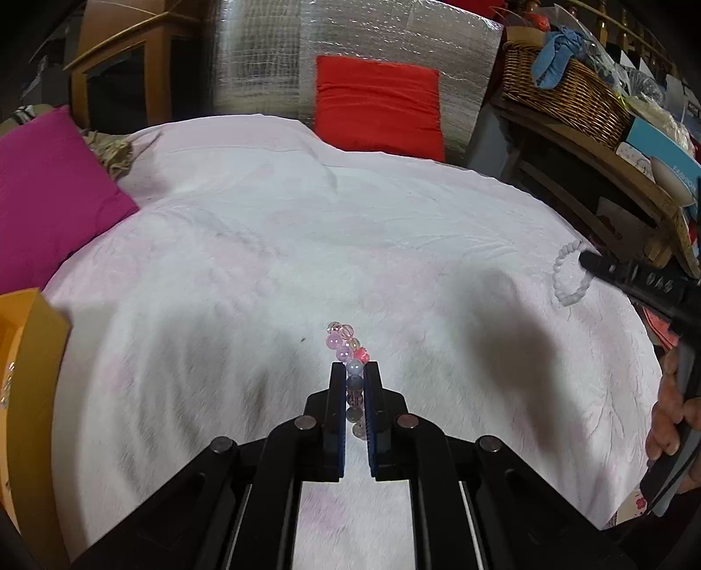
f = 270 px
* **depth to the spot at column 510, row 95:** 54.0cm
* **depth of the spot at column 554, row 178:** 73.8cm
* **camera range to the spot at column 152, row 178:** 38.2cm
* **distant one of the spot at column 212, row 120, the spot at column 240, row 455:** The spot at column 212, row 120
